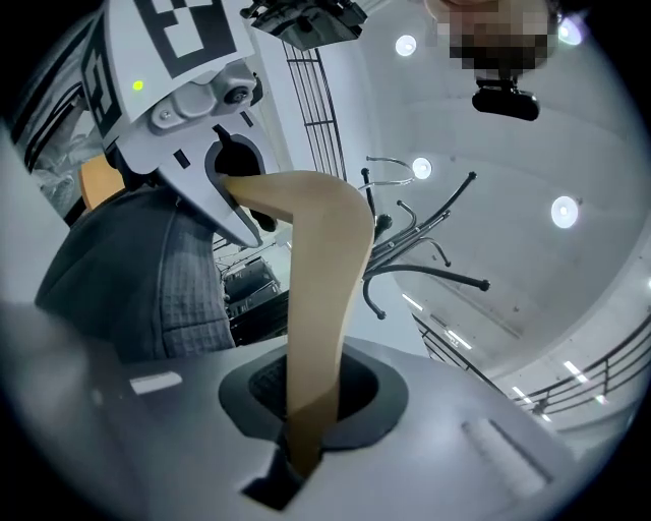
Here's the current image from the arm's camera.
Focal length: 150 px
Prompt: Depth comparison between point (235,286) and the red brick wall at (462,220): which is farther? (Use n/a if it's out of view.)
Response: n/a

Prompt: Are the camera and point (347,292) less than 0.061 m apart? Yes or no?
Response: No

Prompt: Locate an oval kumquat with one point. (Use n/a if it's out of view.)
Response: n/a

Prompt: Is point (212,137) nearer the camera than point (371,135), or is it the reverse?
Response: Point (212,137)

Prompt: what depth is the rack at (409,238) at
(Use n/a if it's out of view.)
Response: 0.33 m

